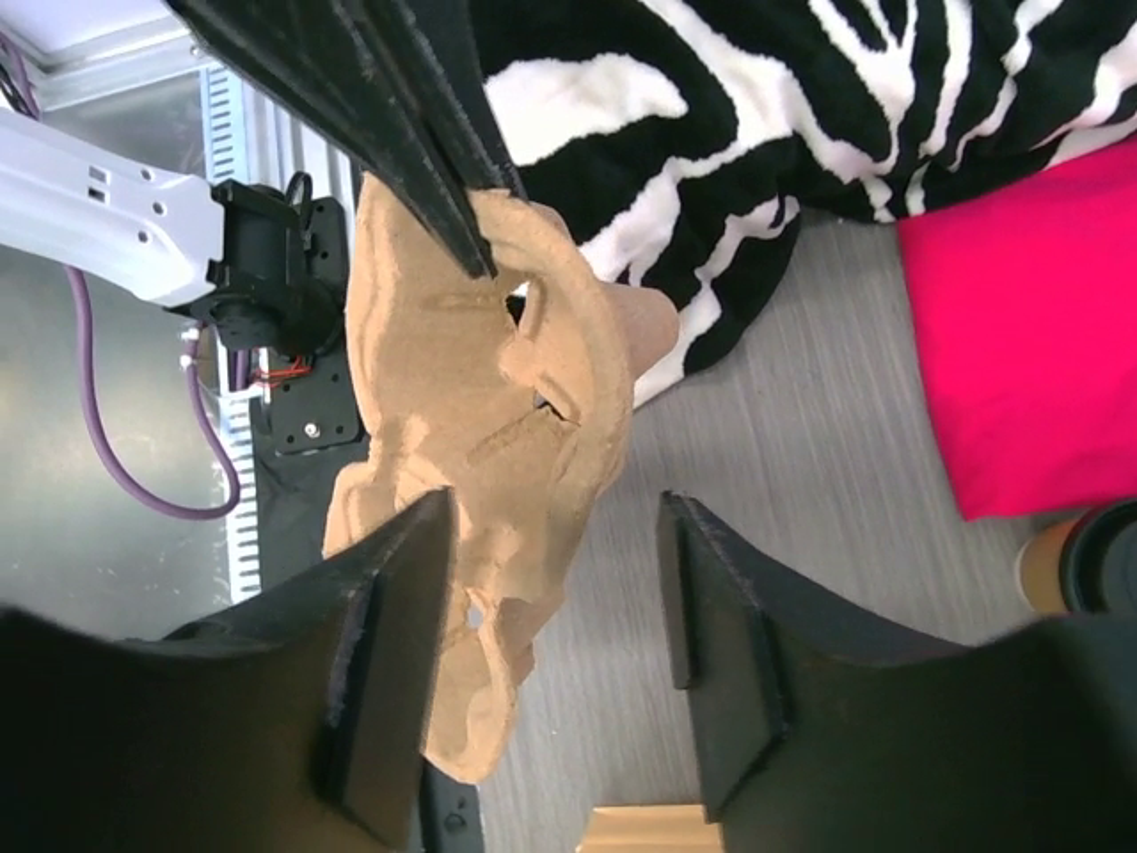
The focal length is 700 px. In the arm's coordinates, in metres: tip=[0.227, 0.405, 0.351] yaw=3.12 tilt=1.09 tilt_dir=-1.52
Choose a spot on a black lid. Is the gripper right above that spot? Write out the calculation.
Black lid: at (1098, 555)
Where the gripper would land: (558, 509)
Gap right in the picture ≈ 0.231 m
Gap up in the picture ≈ -0.003 m
Picture right, in the arm's axes = (cos(yaw), sin(yaw)) = (cos(3.12), sin(3.12)) = (-1.000, 0.022)
Picture up, in the arm's axes = (-sin(yaw), cos(yaw)) = (-0.022, -1.000)
Move = gap right × picture right + gap up × picture up = 0.231 × (-1.000, 0.022) + (-0.003) × (-0.022, -1.000) = (-0.231, 0.008) m
Goal = tip + move = (0.227, 0.405) + (-0.231, 0.008) = (-0.004, 0.413) m
Length of the move = √((-0.231)² + 0.008²) = 0.231 m
Lined up (within 0.02 m)? 0.231 ≥ 0.02, so no
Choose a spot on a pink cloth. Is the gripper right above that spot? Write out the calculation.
Pink cloth: at (1024, 271)
Where the gripper would land: (558, 509)
Gap right in the picture ≈ 0.251 m
Gap up in the picture ≈ 0.177 m
Picture right, in the arm's axes = (cos(yaw), sin(yaw)) = (cos(3.12), sin(3.12)) = (-1.000, 0.022)
Picture up, in the arm's axes = (-sin(yaw), cos(yaw)) = (-0.022, -1.000)
Move = gap right × picture right + gap up × picture up = 0.251 × (-1.000, 0.022) + 0.177 × (-0.022, -1.000) = (-0.255, -0.171) m
Goal = tip + move = (0.227, 0.405) + (-0.255, -0.171) = (-0.028, 0.234) m
Length of the move = √((-0.255)² + (-0.171)²) = 0.307 m
Lined up (within 0.02 m)? 0.307 ≥ 0.02, so no
